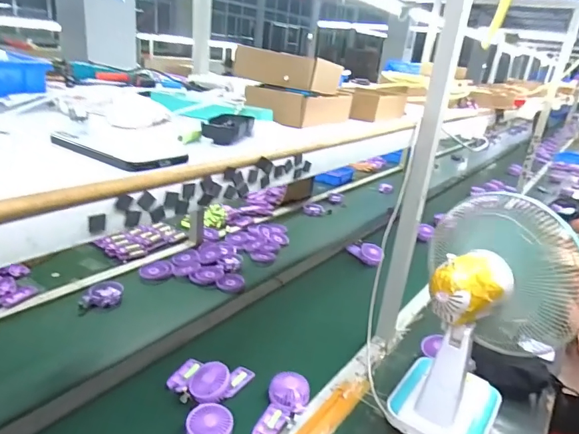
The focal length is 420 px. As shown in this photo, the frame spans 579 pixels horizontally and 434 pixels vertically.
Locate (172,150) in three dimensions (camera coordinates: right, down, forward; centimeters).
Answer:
(-13.7, -7.7, 49.3)

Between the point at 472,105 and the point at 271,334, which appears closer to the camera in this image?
the point at 271,334

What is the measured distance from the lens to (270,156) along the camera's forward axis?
1.791 ft

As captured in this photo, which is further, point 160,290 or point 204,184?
point 160,290

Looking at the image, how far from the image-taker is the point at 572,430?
1.28 m

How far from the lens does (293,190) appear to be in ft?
6.51

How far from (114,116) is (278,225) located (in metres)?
1.17

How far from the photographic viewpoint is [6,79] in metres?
0.64

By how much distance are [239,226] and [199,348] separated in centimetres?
71.2

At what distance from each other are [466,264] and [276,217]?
1095mm

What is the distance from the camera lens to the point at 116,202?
1.261 feet

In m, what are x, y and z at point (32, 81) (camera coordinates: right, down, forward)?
(-0.409, -0.216, 0.674)

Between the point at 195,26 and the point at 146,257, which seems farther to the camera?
the point at 146,257

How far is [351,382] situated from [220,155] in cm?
71.9

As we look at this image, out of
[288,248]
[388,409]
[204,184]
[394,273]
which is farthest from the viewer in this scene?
[288,248]

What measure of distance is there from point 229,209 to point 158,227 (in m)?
0.32

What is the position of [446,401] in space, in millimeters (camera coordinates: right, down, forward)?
(302, 356, 817)

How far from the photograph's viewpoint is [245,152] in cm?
52.2

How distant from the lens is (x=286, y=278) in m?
1.40

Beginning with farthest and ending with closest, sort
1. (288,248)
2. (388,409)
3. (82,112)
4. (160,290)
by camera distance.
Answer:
(288,248) > (160,290) > (388,409) > (82,112)

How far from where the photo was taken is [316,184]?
219.2 cm

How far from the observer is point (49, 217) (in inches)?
13.39

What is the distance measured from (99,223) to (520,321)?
1.14m
